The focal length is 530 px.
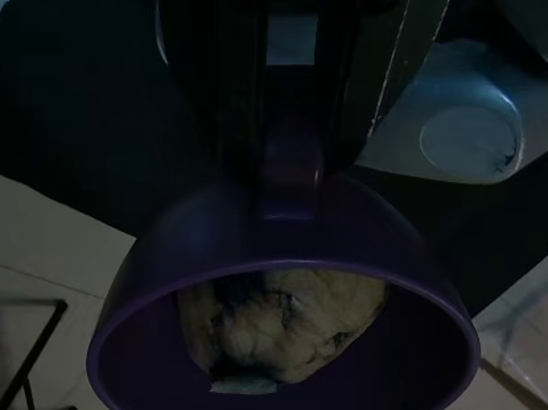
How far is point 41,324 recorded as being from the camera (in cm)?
100.6

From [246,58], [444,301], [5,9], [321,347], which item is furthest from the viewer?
[5,9]

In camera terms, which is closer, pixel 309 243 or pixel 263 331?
pixel 309 243

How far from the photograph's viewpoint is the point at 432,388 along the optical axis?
0.13 metres

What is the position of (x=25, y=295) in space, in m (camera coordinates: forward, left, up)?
(0.945, 0.473, -0.173)

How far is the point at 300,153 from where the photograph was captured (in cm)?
8.0

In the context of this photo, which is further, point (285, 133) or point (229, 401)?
point (229, 401)

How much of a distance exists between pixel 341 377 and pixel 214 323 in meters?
0.05

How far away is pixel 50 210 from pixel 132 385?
81.2cm

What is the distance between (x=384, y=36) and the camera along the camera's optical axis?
68mm

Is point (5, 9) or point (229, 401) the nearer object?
point (229, 401)

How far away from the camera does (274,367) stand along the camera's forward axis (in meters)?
0.13

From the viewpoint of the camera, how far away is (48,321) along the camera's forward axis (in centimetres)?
100.6

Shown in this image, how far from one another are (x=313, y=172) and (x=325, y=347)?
2.44 inches

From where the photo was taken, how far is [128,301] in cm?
9.1

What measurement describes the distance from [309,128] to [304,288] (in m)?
0.05

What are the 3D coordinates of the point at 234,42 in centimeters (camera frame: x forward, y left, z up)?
(6.7, 0.5, 2.0)

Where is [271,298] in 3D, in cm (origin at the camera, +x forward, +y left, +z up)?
(12.1, 0.1, -2.2)

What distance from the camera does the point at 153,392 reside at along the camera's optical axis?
0.14m

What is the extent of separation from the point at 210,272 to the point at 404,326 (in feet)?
0.27

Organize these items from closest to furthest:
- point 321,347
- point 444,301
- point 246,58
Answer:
point 246,58 < point 444,301 < point 321,347

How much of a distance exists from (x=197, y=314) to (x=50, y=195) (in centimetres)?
80.6

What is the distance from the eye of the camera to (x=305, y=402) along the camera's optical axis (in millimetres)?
155
